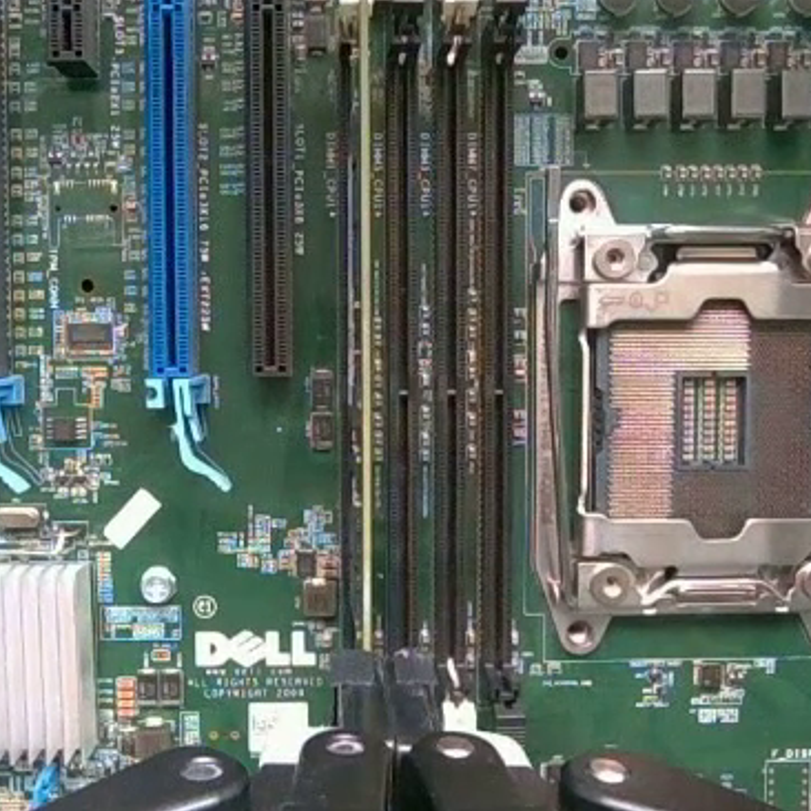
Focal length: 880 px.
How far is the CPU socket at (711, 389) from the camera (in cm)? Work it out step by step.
True size ≈ 8.3 cm
Edge pixels: (711, 227), (711, 612)
Size in pixels = 612 - 227 = 385 px
Distance = focal length · true size / size in pixels = 880 · 8.3 / 385 = 19.0 cm
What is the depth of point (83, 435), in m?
0.190
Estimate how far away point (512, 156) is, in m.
0.187
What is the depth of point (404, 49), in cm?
17.8
